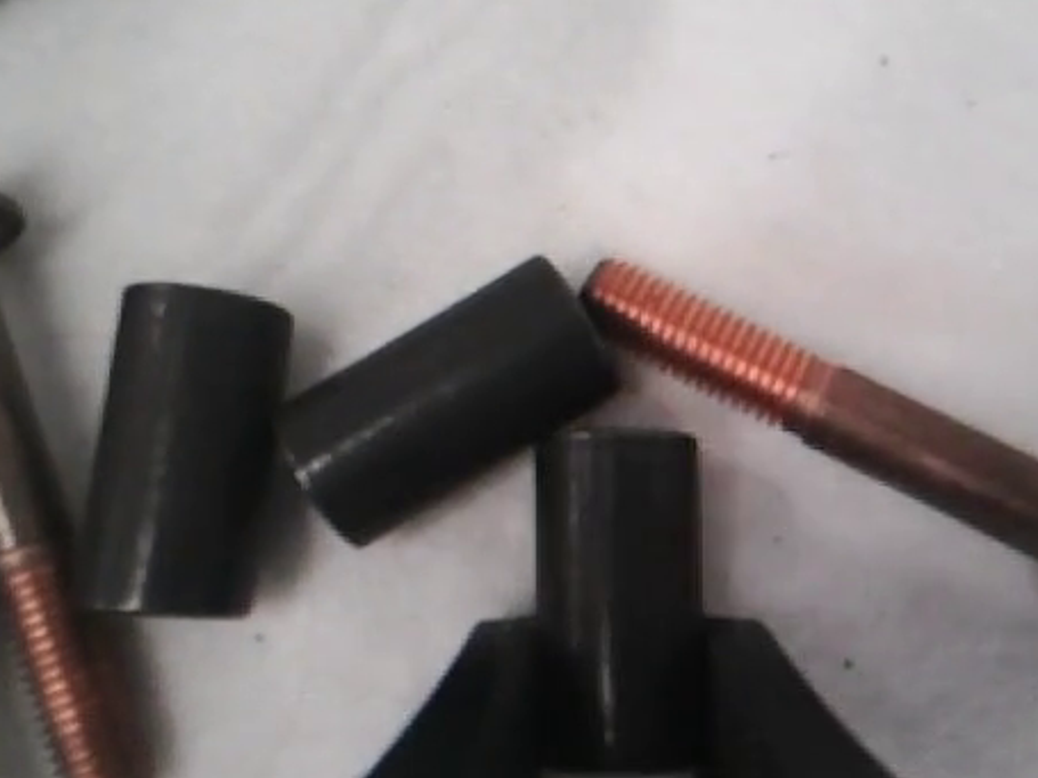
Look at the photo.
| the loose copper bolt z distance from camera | 0.110 m |
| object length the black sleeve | 0.032 m |
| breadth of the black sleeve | 0.016 m |
